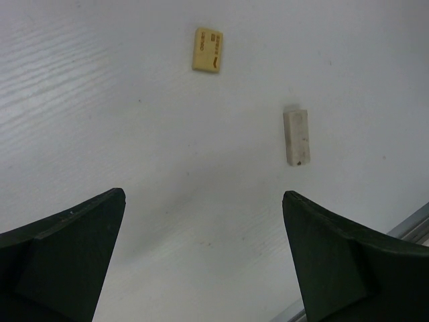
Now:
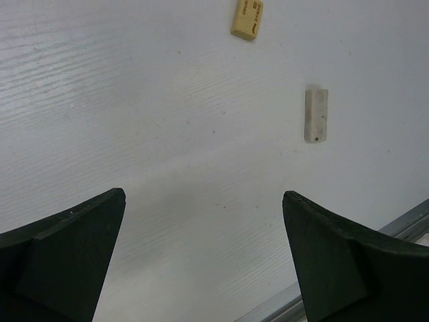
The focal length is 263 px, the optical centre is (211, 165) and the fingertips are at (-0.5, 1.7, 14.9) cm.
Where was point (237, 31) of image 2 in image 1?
[197, 68]
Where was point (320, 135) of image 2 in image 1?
[302, 159]
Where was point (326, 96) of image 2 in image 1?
[305, 117]
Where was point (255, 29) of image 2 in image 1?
[217, 63]
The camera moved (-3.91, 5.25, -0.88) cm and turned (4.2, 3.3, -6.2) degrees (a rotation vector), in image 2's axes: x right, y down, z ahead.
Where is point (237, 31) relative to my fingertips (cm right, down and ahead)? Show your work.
Same point in image 1: (197, 68)
Lens distortion: small
Without the rotation = (197, 68) rotated by (-4.2, -3.3, 6.2) degrees = (192, 87)
Parallax in y = 87 − 31 = 56 px
Pixels from centre = 87 − 165 = -78 px
Depth = (focal length × move down − pixels from centre × move ahead) / parallax = (263 × 5.25 − (-78) × (-0.88)) / 56 = (1380.75 − 68.64) / 56 = 1312.11 / 56 = 23.4 cm
Right of the camera = (x − centre x) × depth / focal length = (237 − 211) × 23.4 / 263 = 2.3 cm
Down from the camera = (y − centre y) × depth / focal length = (31 − 165) × 23.4 / 263 = -11.9 cm
From the fingertips = (right, down, depth) − fingertips = (2.3, -11.9, 23.4) − (-0.5, 1.7, 14.9) = (2.8, -13.6, 8.5) cm
Between the fingers? no
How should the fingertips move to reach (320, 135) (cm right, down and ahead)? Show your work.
Same point in image 1: (302, 159)
Lens distortion: small
Without the rotation = (302, 159) rotated by (-4.2, -3.3, 6.2) degrees = (285, 187)
Parallax in y = 187 − 135 = 52 px
Pixels from centre = 187 − 165 = 22 px
Depth = (focal length × move down − pixels from centre × move ahead) / parallax = (263 × 5.25 − 22 × (-0.88)) / 52 = (1380.75 − (-19.36)) / 52 = 1400.11 / 52 = 26.9 cm
Right of the camera = (x − centre x) × depth / focal length = (320 − 211) × 26.9 / 263 = 11.1 cm
Down from the camera = (y − centre y) × depth / focal length = (135 − 165) × 26.9 / 263 = -3.1 cm
From the fingertips = (right, down, depth) − fingertips = (11.1, -3.1, 26.9) − (-0.5, 1.7, 14.9) = (11.6, -4.8, 12.0) cm
Between the fingers? no
